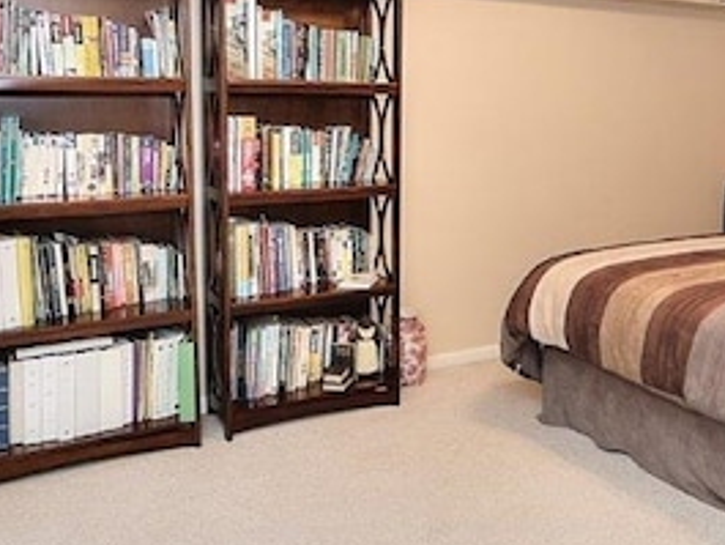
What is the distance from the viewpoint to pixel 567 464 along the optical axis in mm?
3118

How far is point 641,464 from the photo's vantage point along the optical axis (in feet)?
9.96

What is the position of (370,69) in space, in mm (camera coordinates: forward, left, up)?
(3632, -38, 856)

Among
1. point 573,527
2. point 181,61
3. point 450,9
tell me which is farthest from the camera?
point 450,9

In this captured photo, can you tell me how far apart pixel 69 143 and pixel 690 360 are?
2239mm

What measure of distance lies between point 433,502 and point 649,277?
1049mm

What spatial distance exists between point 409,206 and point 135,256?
1250 mm

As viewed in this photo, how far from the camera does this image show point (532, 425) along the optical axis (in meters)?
3.50

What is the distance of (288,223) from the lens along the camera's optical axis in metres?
3.77

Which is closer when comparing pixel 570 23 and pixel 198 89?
pixel 198 89

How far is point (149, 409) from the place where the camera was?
3450mm

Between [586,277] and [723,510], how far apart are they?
0.92m

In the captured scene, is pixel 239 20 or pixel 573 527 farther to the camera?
pixel 239 20

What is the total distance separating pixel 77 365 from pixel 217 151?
34.7 inches

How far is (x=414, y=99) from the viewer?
3.96 m

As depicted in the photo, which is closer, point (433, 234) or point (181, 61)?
point (181, 61)

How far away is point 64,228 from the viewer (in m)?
3.54

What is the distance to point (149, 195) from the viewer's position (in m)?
3.34

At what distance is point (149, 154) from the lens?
3.36 metres

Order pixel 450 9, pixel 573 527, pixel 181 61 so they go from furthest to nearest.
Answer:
1. pixel 450 9
2. pixel 181 61
3. pixel 573 527

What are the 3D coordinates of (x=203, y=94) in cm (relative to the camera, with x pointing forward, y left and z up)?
(347, 60, 70)

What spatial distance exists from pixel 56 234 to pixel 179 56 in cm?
80

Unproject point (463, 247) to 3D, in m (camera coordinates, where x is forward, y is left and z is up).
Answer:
(4.22, -0.50, 0.12)
